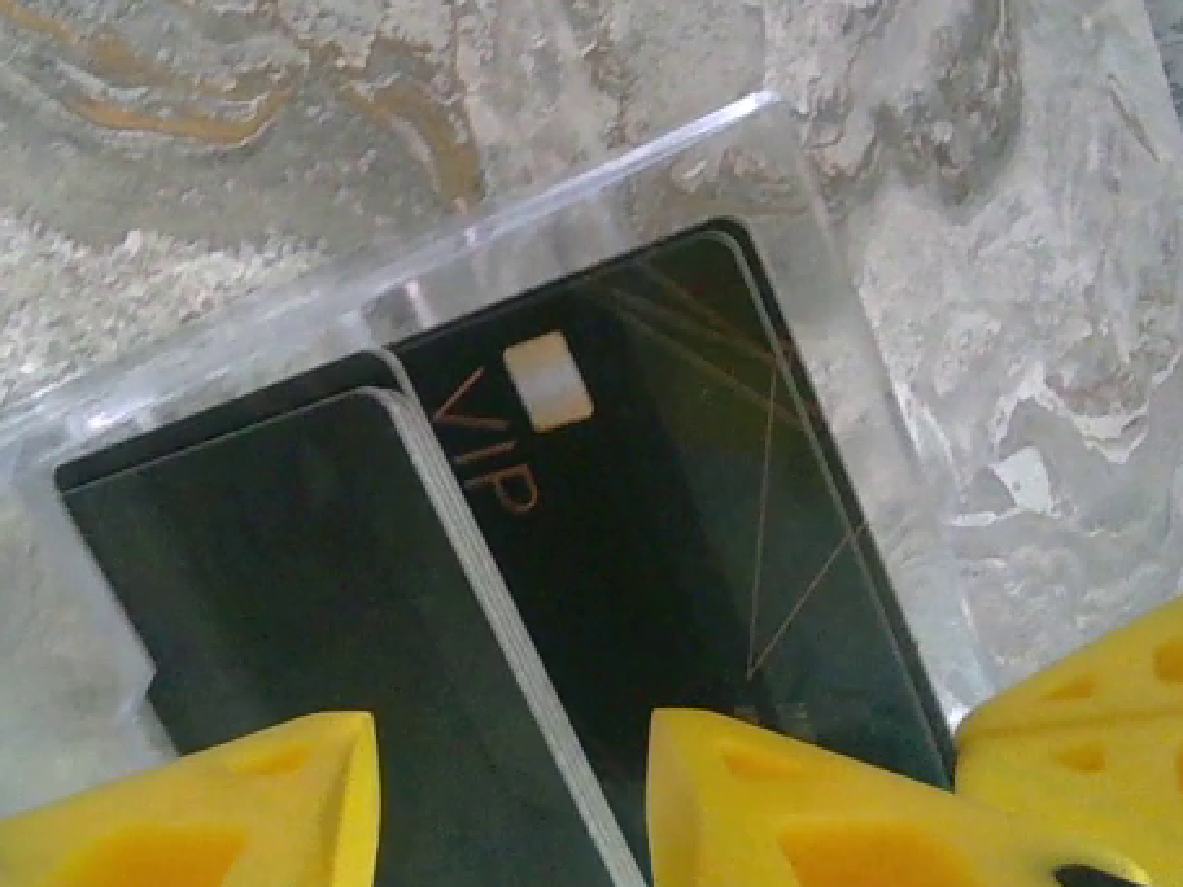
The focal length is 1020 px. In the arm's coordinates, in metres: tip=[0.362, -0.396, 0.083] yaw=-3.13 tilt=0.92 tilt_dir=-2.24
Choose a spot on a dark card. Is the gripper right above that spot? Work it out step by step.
Dark card: at (281, 564)
Where the gripper would land: (406, 746)
Error right in the image ≈ -0.013 m
Error up in the image ≈ 0.018 m
Image right, in the arm's axes = (cos(yaw), sin(yaw)) = (cos(-3.13), sin(-3.13)) = (-1.000, -0.012)
Image up, in the arm's axes = (-sin(yaw), cos(yaw)) = (0.012, -1.000)
Move = error right × image right + error up × image up = -0.013 × (-1.000, -0.012) + 0.018 × (0.012, -1.000) = (0.013, -0.018) m
Target = tip + move = (0.362, -0.396) + (0.013, -0.018) = (0.375, -0.414) m
Distance to move = √(0.013² + (-0.018)²) = 0.022 m
Lined up (within 0.02 m)? 0.022 ≥ 0.02, so no
